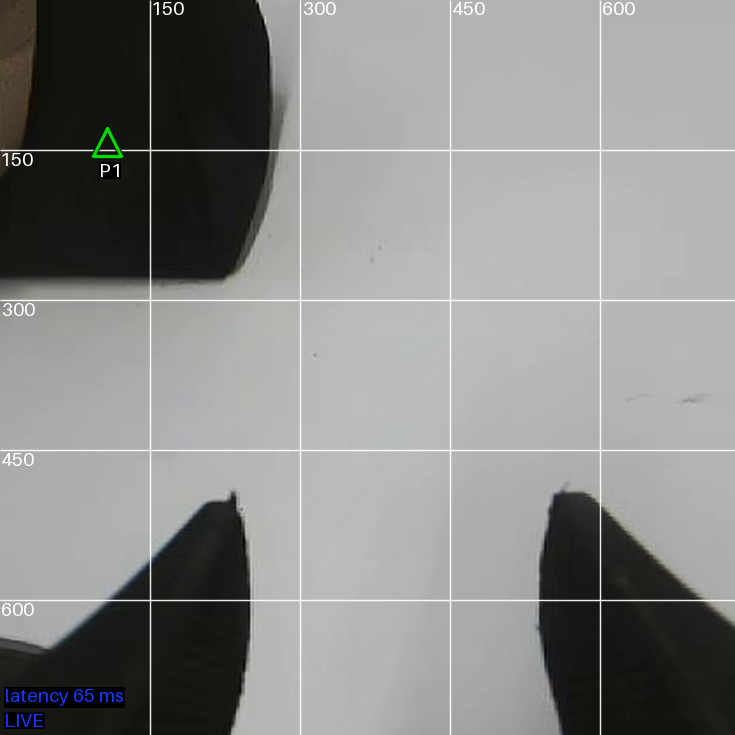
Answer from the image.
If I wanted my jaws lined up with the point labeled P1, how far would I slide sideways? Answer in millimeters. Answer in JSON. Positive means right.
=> {"right_mm": -115}
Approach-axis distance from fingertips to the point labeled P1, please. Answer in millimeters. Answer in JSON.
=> {"estimate_mm": 272}
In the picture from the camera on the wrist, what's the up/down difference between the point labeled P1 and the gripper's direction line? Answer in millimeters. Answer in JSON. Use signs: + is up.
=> {"up_mm": 18}
